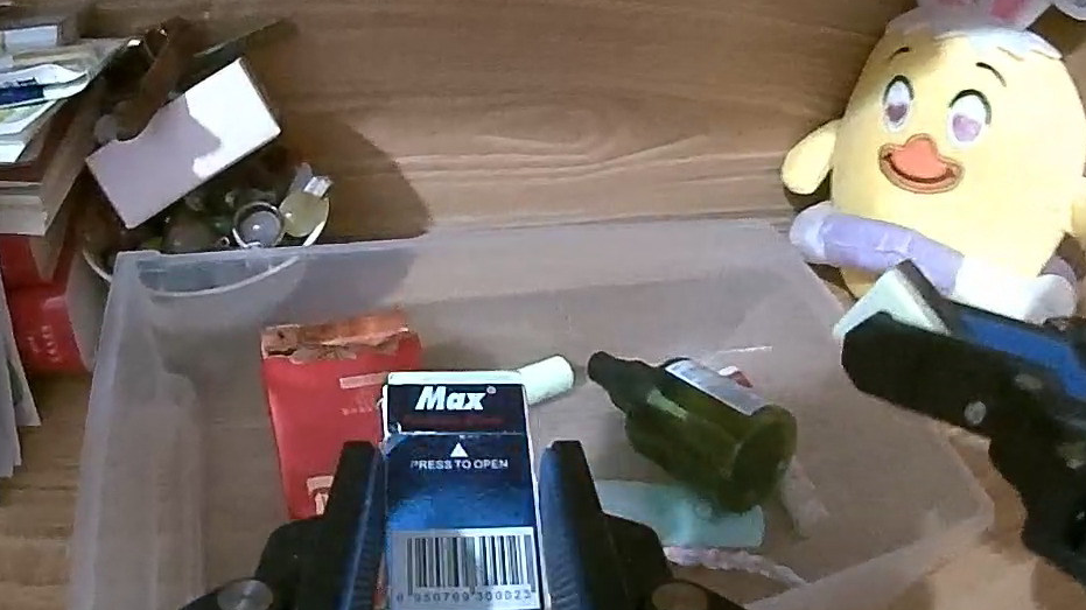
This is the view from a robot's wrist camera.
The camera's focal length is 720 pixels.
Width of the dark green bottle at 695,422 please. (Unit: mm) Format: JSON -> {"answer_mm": 40}
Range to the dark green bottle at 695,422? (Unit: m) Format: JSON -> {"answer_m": 0.243}
